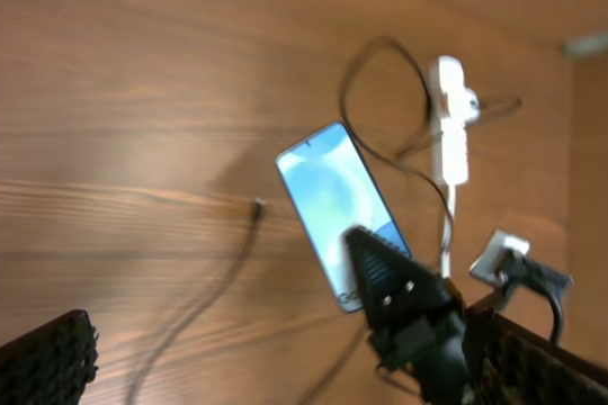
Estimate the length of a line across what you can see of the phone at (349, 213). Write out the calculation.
Actual span: about 7.2 cm
Edges: (309, 235), (382, 197)
Span in pixels = sqrt((382 - 309)^2 + (235 - 197)^2) = 82 px
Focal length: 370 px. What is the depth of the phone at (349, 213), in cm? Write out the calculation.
Depth = focal length * actual span / span in pixels = 370 * 7.2 / 82 = 32.5 cm
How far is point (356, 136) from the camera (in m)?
0.565
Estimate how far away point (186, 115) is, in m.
0.449
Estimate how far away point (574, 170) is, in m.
0.833
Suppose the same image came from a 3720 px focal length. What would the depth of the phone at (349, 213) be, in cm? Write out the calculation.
Depth = focal length * actual span / span in pixels = 3720 * 7.2 / 82 = 326.6 cm
